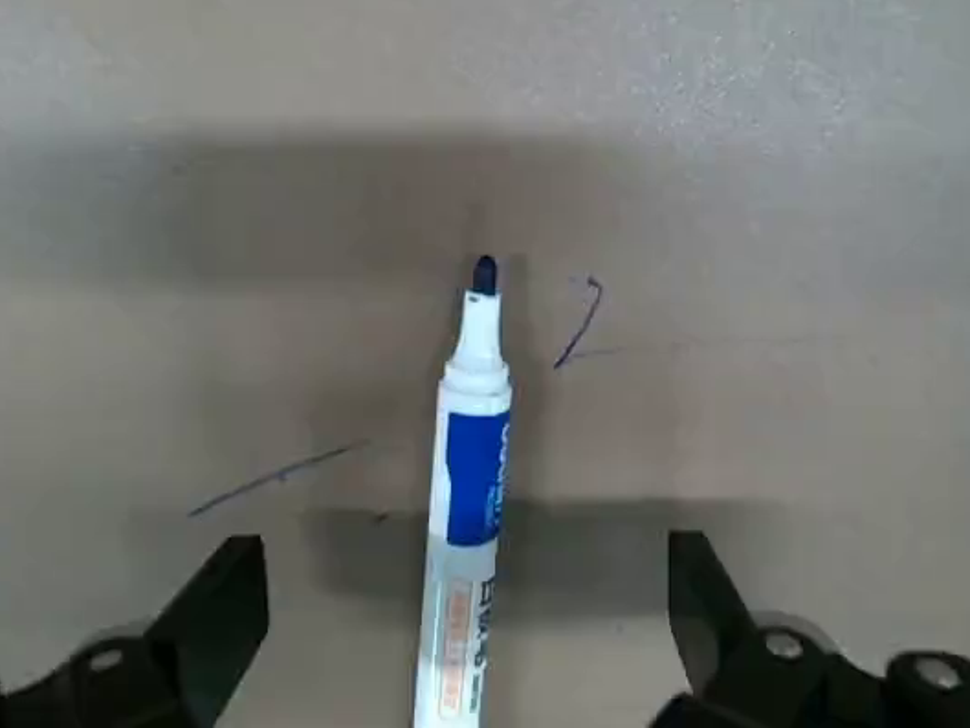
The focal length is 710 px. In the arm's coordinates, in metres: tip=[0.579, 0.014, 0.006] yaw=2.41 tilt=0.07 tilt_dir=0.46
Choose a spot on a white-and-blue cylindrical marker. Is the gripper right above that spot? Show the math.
White-and-blue cylindrical marker: at (470, 527)
Going straight down, the gripper lands at: (473, 539)
Gap right in the picture ~ 0.001 m
Gap up in the picture ~ 0.010 m
Picture right, in the arm's axes = (cos(yaw), sin(yaw)) = (cos(2.41), sin(2.41)) = (-0.744, 0.668)
Picture up, in the arm's axes = (-sin(yaw), cos(yaw)) = (-0.668, -0.744)
Move = gap right * picture right + gap up * picture up = 0.001 * (-0.744, 0.668) + 0.010 * (-0.668, -0.744) = (-0.007, -0.007) m
Goal = tip + move = (0.579, 0.014) + (-0.007, -0.007) = (0.572, 0.007) m
Length of the move = sqrt((-0.007)**2 + (-0.007)**2) = 0.010 m
Lined up (within 0.02 m)? 0.010 < 0.02, so yes
